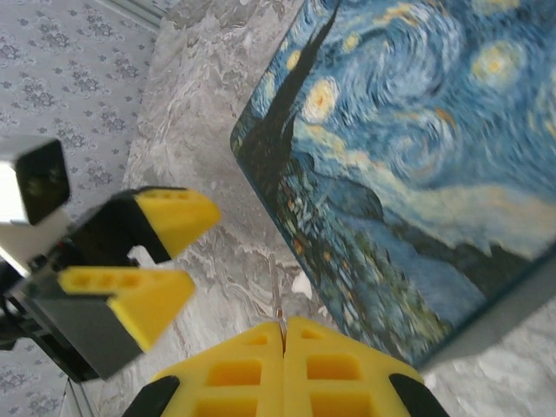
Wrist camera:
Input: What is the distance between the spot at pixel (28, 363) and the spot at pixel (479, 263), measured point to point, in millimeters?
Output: ~809 millimeters
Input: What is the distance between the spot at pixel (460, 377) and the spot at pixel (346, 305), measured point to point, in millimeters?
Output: ~82 millimeters
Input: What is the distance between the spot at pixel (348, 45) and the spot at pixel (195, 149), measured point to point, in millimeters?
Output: ~311 millimeters
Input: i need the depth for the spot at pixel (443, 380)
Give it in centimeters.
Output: ~16.8 centimeters
